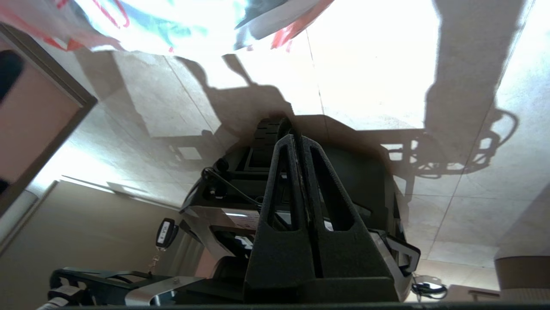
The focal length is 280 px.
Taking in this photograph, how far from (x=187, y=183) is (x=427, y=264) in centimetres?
107.2

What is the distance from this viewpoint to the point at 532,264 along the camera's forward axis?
90.6cm

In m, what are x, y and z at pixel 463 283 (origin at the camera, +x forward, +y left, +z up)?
(1.288, -0.883, -0.598)

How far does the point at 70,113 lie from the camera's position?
2.326 feet

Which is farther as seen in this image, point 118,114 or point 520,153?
point 118,114

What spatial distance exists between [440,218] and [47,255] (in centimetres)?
147.7

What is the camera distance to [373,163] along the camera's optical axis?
2.151 feet

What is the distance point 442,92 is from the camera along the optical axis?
0.498 metres

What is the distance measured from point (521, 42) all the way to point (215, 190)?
0.538 metres

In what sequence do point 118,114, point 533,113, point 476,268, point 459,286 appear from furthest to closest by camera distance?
point 459,286, point 476,268, point 118,114, point 533,113

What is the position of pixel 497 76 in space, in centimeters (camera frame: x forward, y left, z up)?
(45.0, -36.4, 12.9)

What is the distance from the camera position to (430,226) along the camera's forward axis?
3.005ft

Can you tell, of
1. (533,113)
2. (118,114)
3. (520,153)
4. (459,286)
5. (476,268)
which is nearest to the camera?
(533,113)

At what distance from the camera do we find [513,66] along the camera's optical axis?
0.432 meters

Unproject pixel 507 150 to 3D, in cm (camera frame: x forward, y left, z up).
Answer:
(57.5, -48.5, 1.0)

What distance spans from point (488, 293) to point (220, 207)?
150.9 cm

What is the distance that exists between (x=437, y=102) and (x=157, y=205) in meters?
1.212

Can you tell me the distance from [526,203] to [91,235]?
1.530m

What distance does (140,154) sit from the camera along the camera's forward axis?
0.958m

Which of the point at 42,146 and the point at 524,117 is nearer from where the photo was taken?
the point at 524,117

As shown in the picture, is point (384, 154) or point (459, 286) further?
point (459, 286)

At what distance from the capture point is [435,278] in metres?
1.331

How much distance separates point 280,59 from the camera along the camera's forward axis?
51.9 cm
